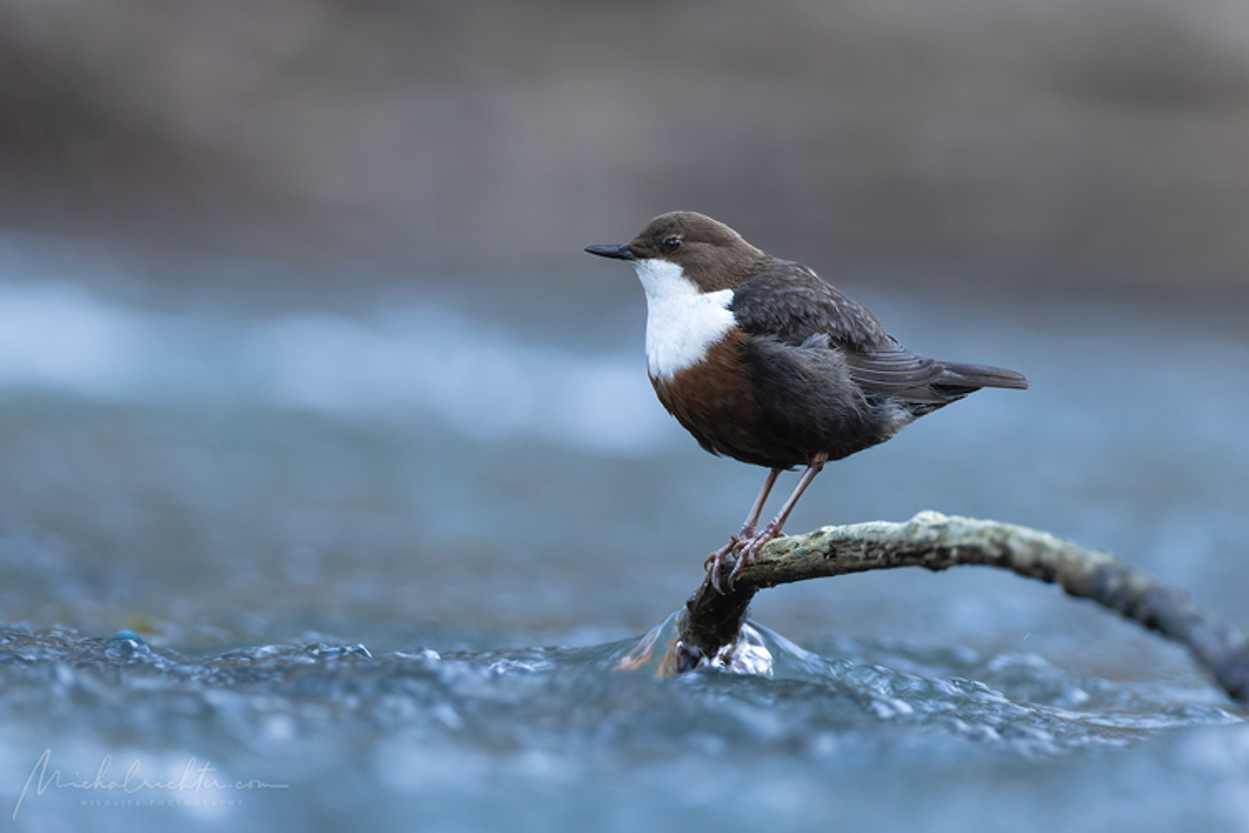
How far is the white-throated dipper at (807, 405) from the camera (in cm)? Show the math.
Endpoints: (712, 585), (1024, 377)
Actual span: about 12.0 cm
Apparent span = sqrt((1024 - 712)^2 + (585 - 377)^2) = 375 px
Focal length: about 19410 px
Depth = focal length * actual span / apparent span = 19410 * 12.0 / 375 = 621.1 cm
